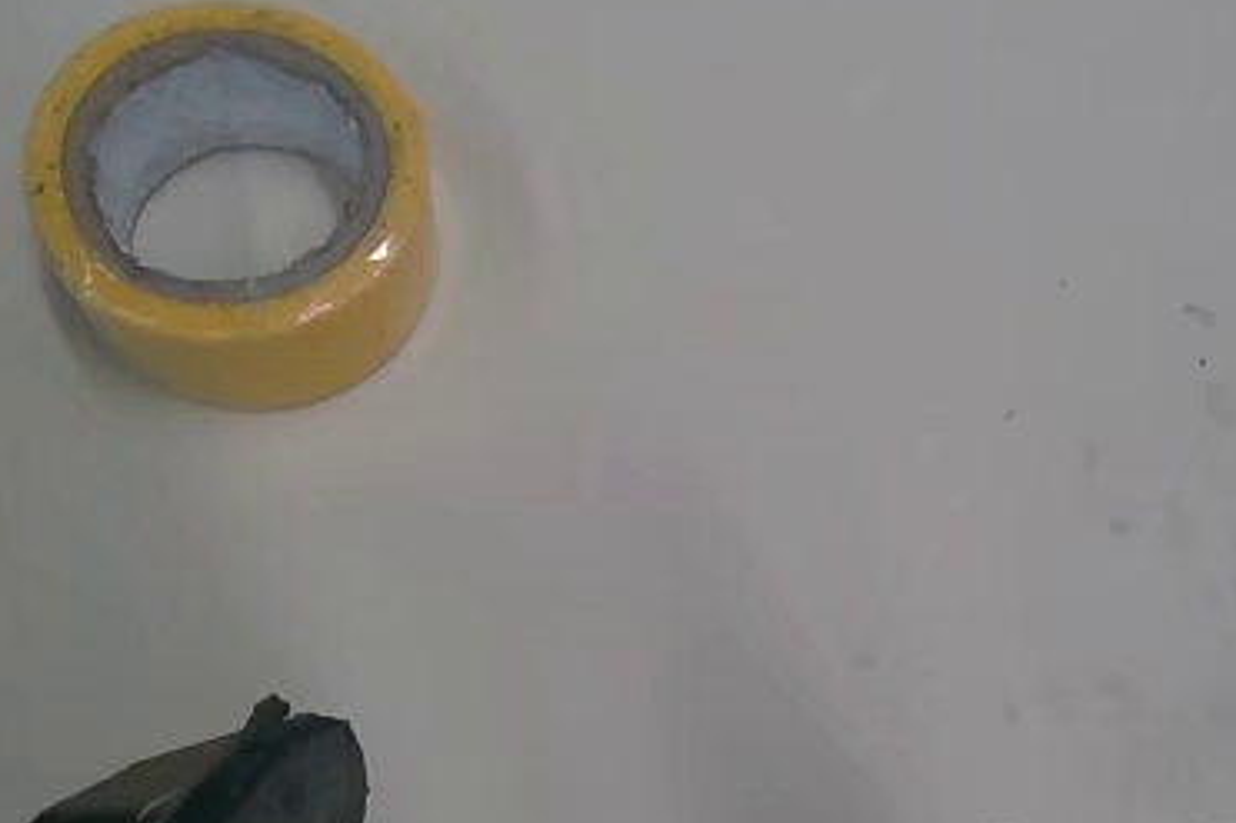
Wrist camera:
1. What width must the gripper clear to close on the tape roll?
41 mm
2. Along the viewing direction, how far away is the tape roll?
147 mm
